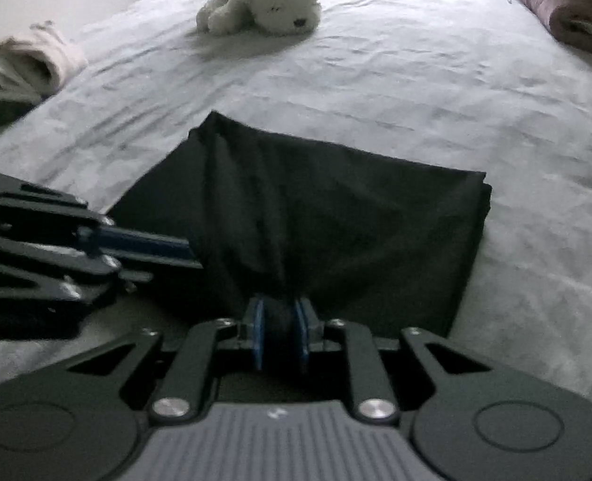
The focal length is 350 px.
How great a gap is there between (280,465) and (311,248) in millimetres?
152

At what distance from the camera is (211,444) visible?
0.048 metres

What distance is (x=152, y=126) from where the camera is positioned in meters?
0.343

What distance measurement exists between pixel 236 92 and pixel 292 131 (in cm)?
11.4

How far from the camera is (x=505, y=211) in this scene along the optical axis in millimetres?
225

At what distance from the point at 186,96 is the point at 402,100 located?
0.252 m

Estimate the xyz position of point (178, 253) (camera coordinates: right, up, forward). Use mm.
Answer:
(-56, -6, 160)

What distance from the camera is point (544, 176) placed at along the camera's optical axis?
0.813ft

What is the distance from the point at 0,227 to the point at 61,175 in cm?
21.9

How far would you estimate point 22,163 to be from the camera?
0.329 metres

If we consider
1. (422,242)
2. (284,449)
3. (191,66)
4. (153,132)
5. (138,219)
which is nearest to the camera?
(284,449)

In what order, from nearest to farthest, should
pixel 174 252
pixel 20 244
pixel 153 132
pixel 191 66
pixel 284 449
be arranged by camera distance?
1. pixel 284 449
2. pixel 20 244
3. pixel 174 252
4. pixel 153 132
5. pixel 191 66

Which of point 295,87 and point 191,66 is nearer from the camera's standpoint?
point 295,87

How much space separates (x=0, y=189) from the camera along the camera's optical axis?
0.435 feet

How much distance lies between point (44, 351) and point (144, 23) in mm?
911

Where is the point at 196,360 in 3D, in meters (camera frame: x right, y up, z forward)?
(-0.022, -0.027, 0.074)

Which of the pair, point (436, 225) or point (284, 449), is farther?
point (436, 225)

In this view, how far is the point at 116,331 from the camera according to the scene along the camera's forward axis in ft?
0.605

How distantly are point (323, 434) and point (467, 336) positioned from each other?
148 mm

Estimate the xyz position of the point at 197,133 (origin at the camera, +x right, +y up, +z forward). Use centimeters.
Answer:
(-8.1, 8.9, 27.5)

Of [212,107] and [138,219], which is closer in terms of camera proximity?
[138,219]

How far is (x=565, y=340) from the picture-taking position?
154 millimetres

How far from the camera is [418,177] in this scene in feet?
0.698
